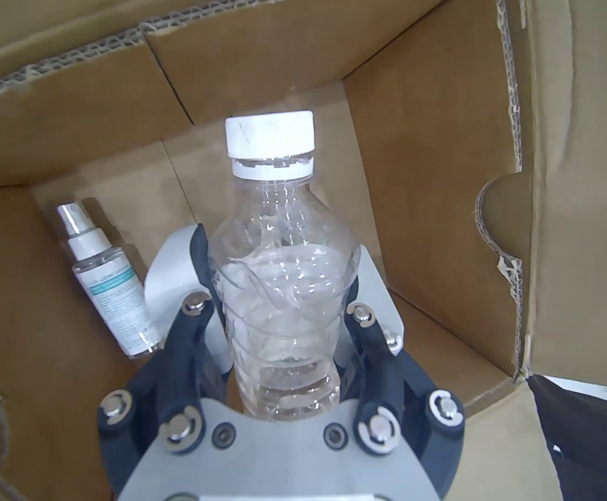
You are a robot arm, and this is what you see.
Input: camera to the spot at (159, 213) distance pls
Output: The spot at (159, 213) sits about 22.4 centimetres away.
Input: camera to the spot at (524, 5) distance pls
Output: The spot at (524, 5) sits about 10.8 centimetres away.
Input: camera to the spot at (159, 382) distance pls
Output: The spot at (159, 382) sits about 6.9 centimetres away.
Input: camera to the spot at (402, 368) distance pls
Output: The spot at (402, 368) sits about 8.4 centimetres away.
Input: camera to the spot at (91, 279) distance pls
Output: The spot at (91, 279) sits about 18.1 centimetres away.
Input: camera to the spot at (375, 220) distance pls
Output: The spot at (375, 220) sits about 27.8 centimetres away.
